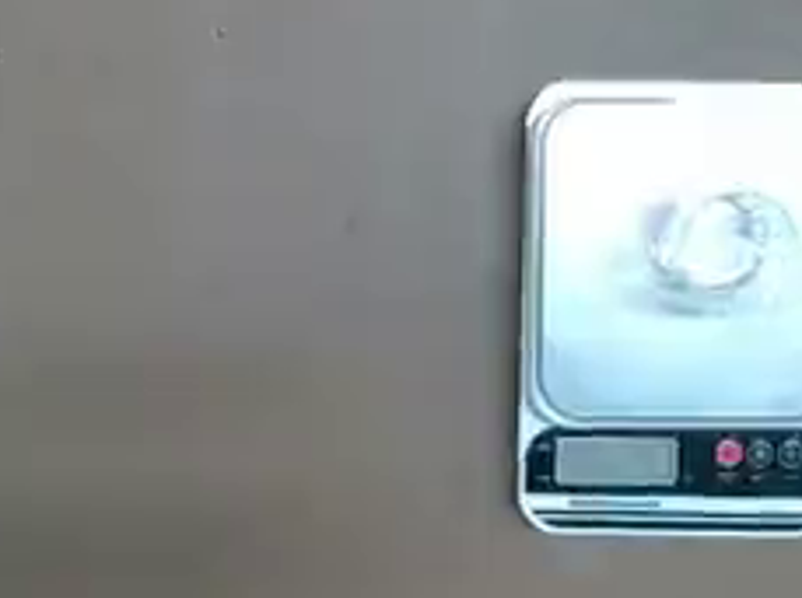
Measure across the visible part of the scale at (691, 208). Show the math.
Actual size ≈ 20.0 cm
Edges: (684, 534), (691, 87)
Apparent size = √((691 − 684)² + (534 − 87)²) = 447 px
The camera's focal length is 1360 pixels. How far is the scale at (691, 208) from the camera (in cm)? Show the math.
Depth = focal length × actual size / apparent size = 1360 × 20.0 / 447 = 60.9 cm
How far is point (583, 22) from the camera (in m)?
0.610
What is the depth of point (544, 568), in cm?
63.3
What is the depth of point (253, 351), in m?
0.627
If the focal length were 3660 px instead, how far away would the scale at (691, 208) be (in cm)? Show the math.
Depth = focal length × actual size / apparent size = 3660 × 20.0 / 447 = 163.8 cm
